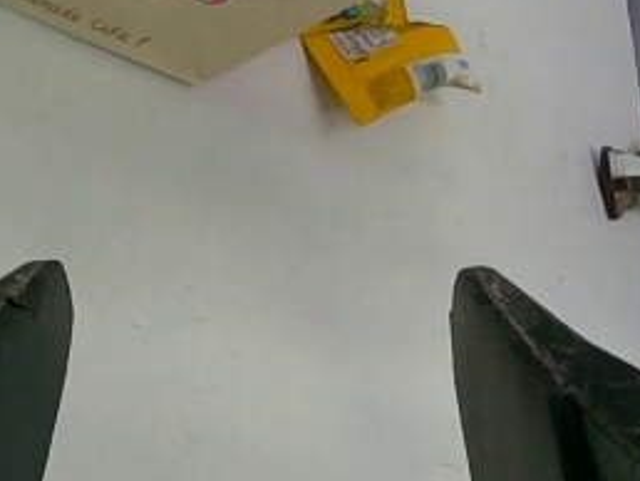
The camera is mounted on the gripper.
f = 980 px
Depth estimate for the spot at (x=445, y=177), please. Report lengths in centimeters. 64.5 cm
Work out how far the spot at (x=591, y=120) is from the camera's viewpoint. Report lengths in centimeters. 83.5 cm
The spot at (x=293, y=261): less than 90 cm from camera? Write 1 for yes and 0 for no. 1
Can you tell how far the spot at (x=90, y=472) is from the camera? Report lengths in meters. 0.400 m
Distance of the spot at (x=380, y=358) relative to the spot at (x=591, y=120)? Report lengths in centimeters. 38.3 cm
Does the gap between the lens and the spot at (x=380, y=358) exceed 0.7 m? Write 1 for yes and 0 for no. 0
